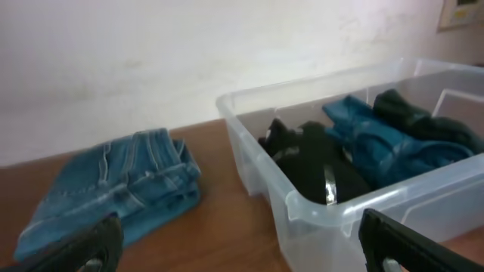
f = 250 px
Between the black garment seen at (x=411, y=119) and the bin seen at (x=434, y=202), the end-of-arm tool is nearest to the bin.
From the fingertips, the distance to the dark denim seen at (x=130, y=177) comes to 11.8 inches.
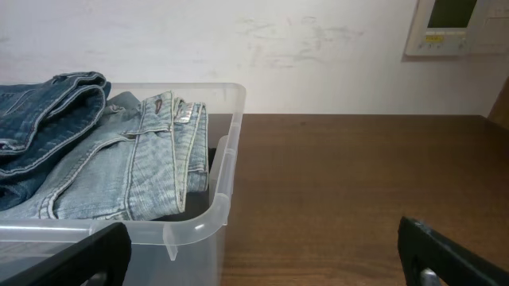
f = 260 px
Between the light denim seen at (x=124, y=177) and the dark denim seen at (x=52, y=110), the end-of-arm tool is nearest to the light denim.
From the fingertips, the distance to the bin seen at (x=177, y=246) comes to 2.6 inches.
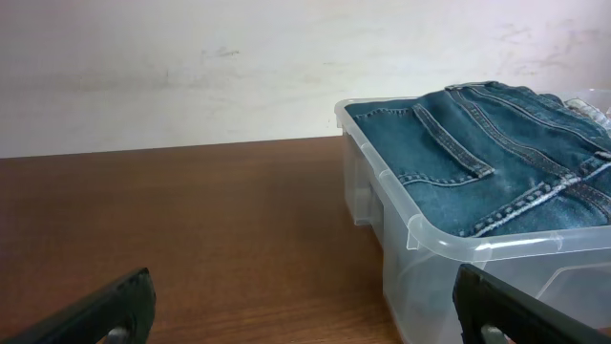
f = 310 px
From the fingertips, the distance to the dark denim seen at (x=497, y=158) comes to 9.7 inches.
